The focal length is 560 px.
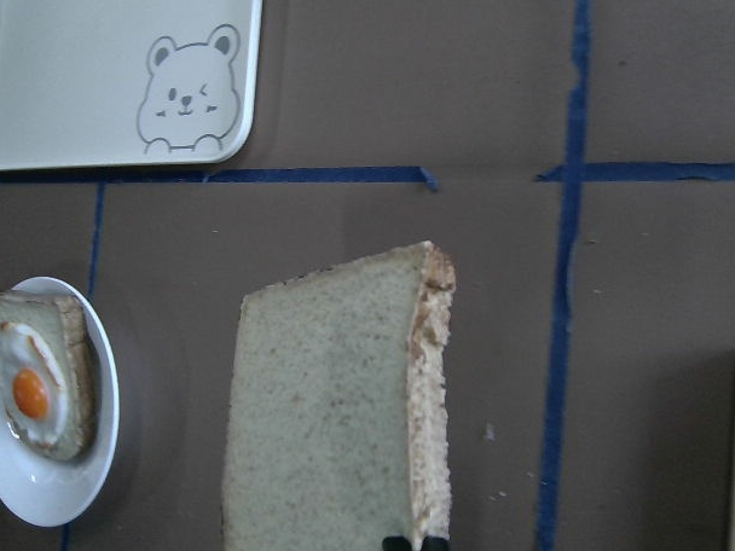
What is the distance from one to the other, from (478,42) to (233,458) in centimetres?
28.1

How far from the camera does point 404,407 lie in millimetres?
144

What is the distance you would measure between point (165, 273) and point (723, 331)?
383 millimetres

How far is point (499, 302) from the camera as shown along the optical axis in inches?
12.64

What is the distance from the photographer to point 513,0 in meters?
0.331

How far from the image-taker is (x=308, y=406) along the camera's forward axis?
0.530 ft

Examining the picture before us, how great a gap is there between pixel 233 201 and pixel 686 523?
34.5cm

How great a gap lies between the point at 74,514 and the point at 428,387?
0.422 metres

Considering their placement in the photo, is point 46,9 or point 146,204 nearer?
point 146,204

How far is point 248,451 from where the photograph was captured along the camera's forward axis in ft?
0.561

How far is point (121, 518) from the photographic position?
453 millimetres

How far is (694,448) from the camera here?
26.9 cm

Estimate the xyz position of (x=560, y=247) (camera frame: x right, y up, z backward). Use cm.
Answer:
(10.6, 1.6, -30.7)

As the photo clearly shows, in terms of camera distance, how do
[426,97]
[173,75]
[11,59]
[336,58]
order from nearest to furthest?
[426,97]
[336,58]
[173,75]
[11,59]

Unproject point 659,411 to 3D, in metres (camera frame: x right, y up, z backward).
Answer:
(0.145, -0.067, -0.278)

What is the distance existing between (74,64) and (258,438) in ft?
1.680

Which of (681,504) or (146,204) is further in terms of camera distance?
(146,204)

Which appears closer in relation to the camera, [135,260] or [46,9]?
[135,260]

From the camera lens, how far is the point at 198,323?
0.430 meters

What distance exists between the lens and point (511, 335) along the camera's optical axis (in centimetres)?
31.7

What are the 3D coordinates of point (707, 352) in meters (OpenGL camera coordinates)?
(0.164, -0.037, -0.270)

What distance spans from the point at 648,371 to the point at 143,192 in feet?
1.313

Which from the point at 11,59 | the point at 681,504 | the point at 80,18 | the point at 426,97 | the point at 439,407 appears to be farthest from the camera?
the point at 11,59
